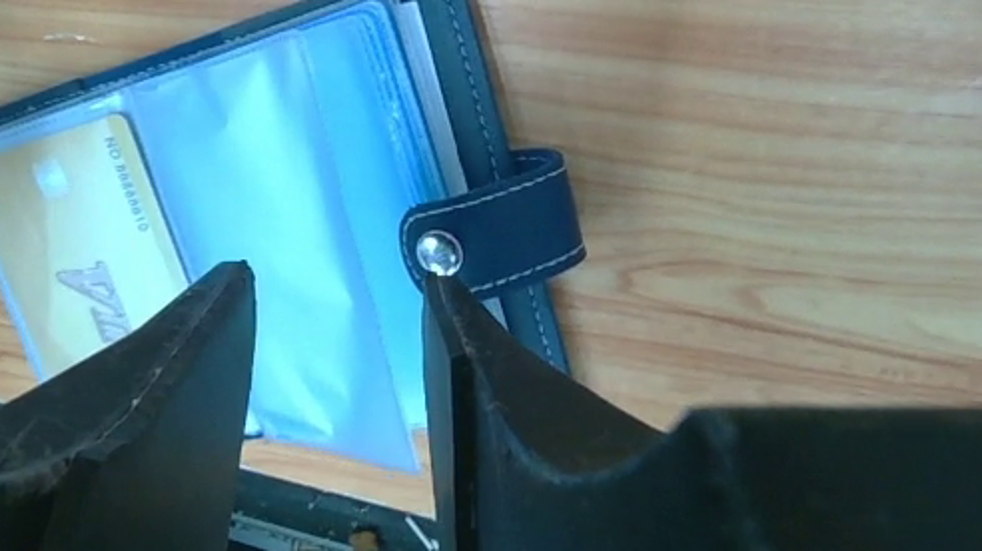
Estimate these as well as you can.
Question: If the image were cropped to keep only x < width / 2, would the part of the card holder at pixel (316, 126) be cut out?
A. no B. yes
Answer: A

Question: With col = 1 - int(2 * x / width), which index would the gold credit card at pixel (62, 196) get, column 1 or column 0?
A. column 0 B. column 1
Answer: B

